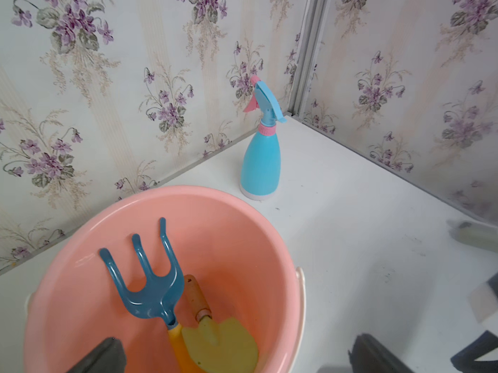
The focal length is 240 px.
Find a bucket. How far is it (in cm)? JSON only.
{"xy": [227, 245], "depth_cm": 29.6}
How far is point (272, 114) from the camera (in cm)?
40.0
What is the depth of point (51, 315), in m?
0.18
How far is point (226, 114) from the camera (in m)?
0.61
